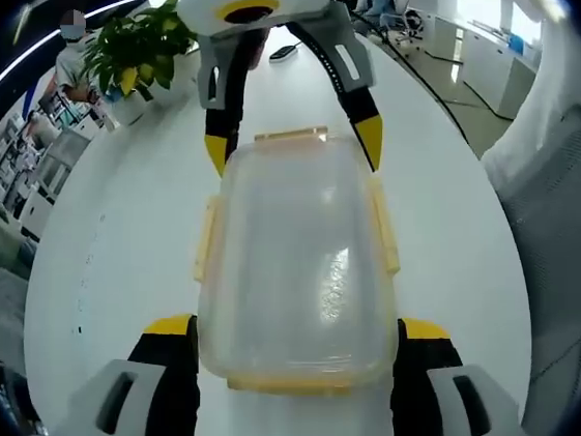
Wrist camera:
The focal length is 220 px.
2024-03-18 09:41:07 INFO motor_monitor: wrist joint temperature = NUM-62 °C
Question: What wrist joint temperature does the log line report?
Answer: NUM-62 °C

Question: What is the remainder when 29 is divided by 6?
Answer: The remainder is 5.

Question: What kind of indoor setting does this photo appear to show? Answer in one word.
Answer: Office

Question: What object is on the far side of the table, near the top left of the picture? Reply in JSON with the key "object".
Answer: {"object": "potted plant"}

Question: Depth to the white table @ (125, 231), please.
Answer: 263 mm.

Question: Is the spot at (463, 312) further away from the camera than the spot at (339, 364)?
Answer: Yes.

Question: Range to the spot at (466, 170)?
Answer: 200 mm.

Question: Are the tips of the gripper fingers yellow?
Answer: Yes, they are yellow.

